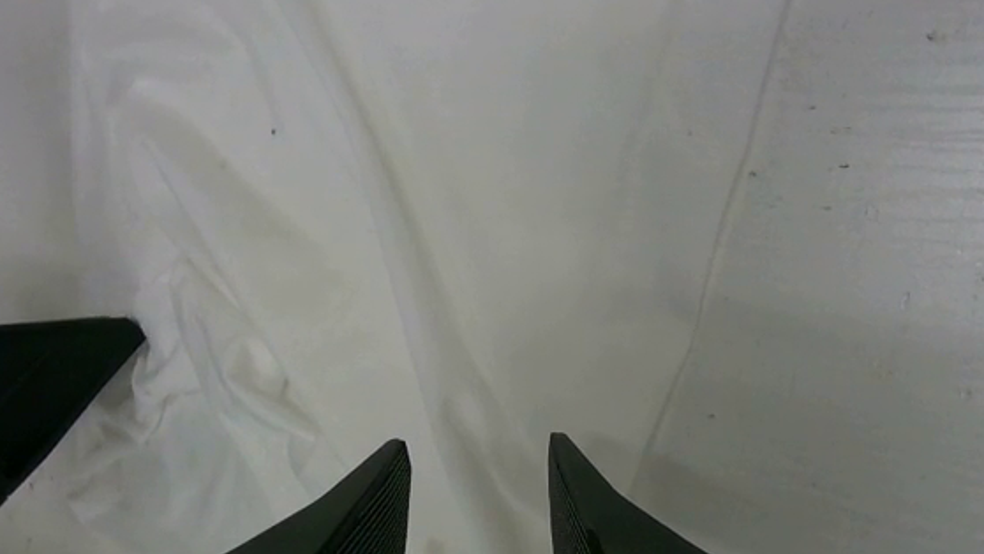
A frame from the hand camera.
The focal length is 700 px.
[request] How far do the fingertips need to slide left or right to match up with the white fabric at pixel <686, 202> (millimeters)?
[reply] Right 50 millimetres
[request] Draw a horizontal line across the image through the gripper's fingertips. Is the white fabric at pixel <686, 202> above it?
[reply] Yes
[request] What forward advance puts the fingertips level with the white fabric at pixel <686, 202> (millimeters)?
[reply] Approximately 55 millimetres
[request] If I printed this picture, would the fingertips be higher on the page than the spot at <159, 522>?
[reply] Yes
